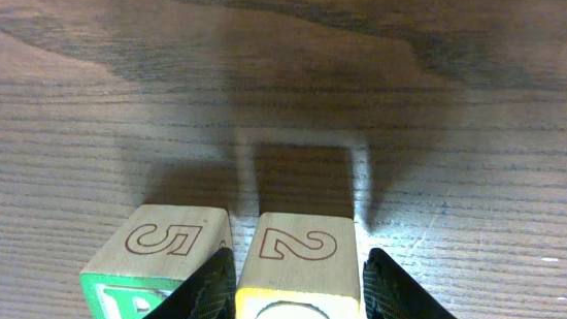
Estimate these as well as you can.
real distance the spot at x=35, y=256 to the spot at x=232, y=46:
11 cm.
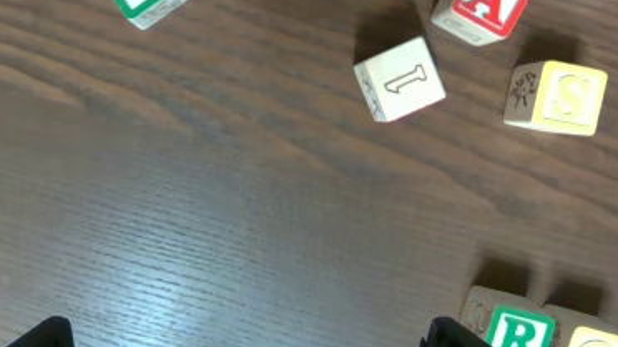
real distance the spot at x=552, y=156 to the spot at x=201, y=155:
18 cm.
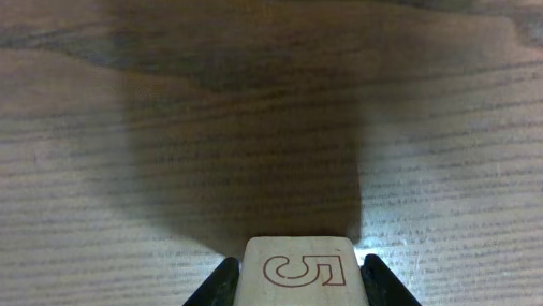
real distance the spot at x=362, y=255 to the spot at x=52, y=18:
10 cm.
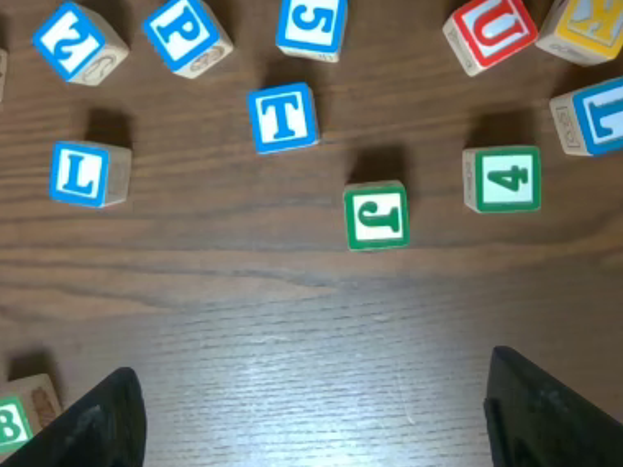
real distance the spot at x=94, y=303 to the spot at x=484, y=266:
22 cm.
